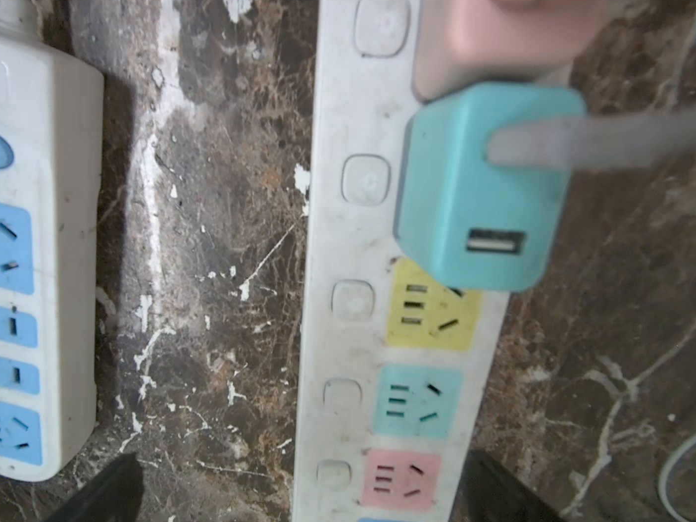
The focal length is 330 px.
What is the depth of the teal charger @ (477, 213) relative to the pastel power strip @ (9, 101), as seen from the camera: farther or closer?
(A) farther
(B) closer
(B)
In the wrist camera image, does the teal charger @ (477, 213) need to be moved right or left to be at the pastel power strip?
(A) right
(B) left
(B)
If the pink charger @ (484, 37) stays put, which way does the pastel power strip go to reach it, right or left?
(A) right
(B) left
(A)
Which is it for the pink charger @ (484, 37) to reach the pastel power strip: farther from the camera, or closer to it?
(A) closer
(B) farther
(B)
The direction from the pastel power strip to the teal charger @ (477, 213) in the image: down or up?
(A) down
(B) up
(A)
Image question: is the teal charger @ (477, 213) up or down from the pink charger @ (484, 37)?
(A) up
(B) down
(B)
